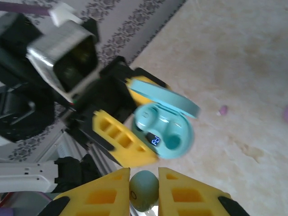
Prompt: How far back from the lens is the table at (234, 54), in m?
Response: Close to 0.497 metres.

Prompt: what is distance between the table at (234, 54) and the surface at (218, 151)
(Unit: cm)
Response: The distance is about 27.6 centimetres.

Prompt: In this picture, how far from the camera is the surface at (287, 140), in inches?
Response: Maybe 13.9 inches.

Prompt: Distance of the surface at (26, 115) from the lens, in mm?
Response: Close to 232 millimetres.

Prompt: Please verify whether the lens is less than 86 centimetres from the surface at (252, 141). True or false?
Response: True.

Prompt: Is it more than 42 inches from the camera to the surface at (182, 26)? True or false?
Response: False.

